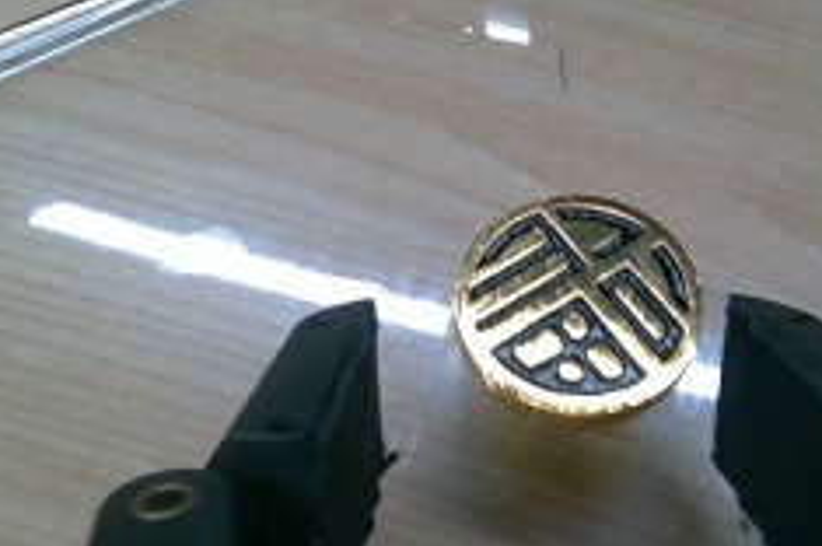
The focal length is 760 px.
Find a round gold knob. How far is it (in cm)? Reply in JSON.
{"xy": [578, 302], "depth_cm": 10.1}
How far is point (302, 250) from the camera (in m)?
0.137
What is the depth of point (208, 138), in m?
0.149
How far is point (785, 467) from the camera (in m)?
0.079
